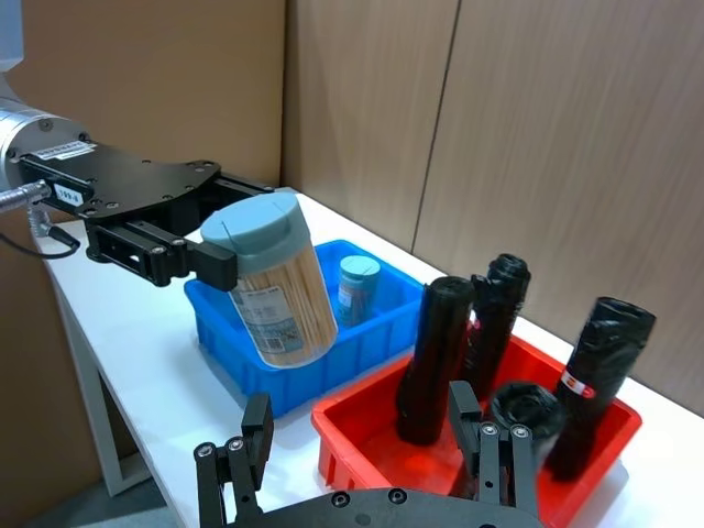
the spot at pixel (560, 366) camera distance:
42.2 centimeters.
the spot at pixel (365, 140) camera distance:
77.3 centimeters.
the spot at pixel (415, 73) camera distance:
65.7 centimeters.
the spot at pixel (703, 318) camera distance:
46.4 centimeters.
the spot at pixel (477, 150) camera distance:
61.6 centimeters.
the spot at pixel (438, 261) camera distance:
72.2 centimeters.
